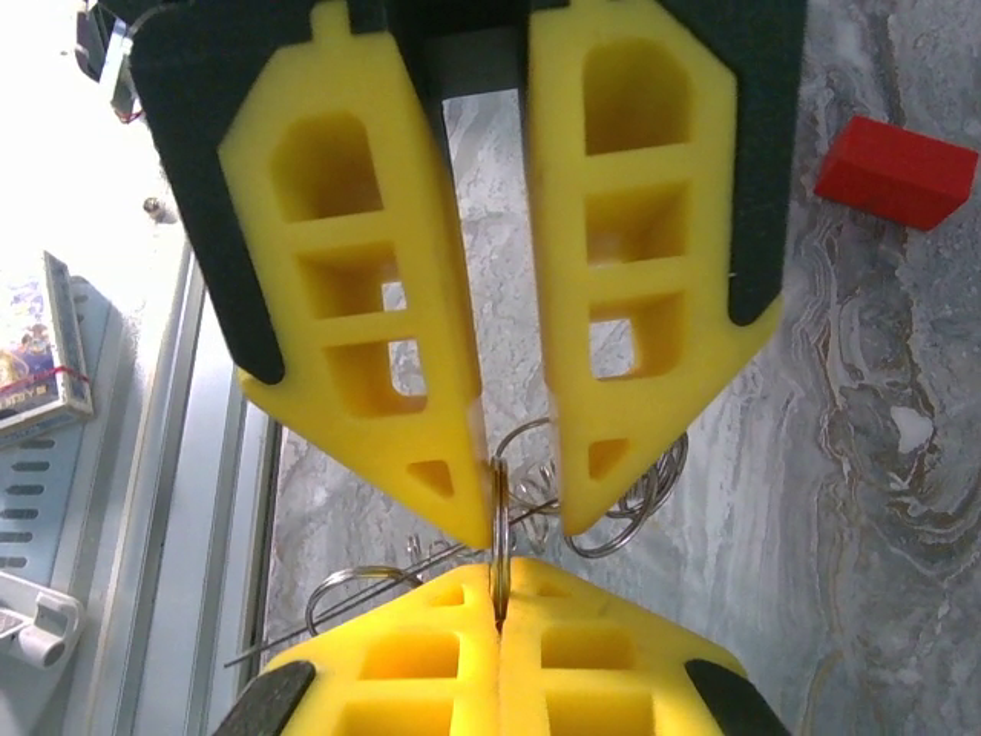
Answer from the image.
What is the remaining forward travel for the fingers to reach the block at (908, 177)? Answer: 222 mm
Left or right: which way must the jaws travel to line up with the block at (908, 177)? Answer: right
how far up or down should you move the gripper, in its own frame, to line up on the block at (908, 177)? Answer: up by 34 mm
